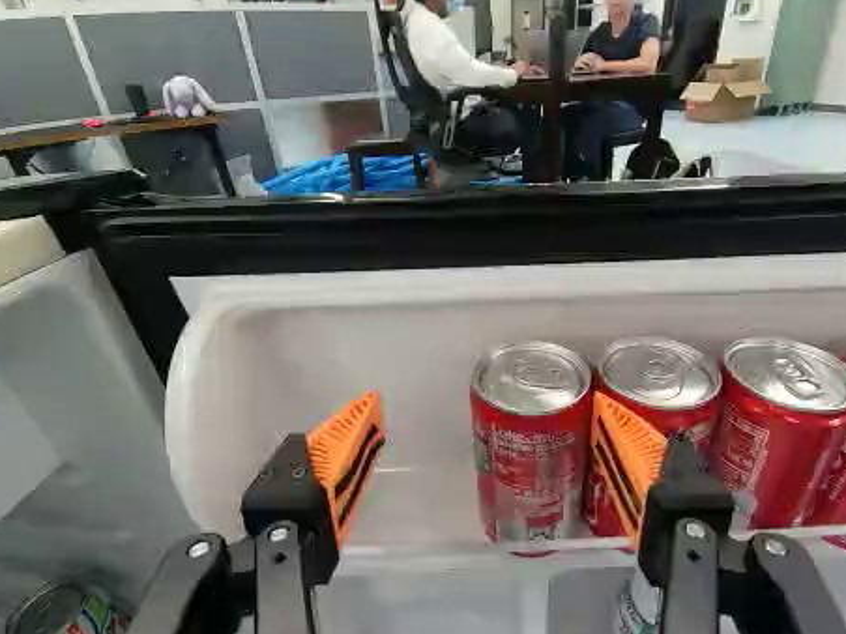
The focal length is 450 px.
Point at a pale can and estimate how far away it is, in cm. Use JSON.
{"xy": [530, 389], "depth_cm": 19.6}
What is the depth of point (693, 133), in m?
5.049
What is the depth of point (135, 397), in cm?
24.4
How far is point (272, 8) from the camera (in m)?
2.780
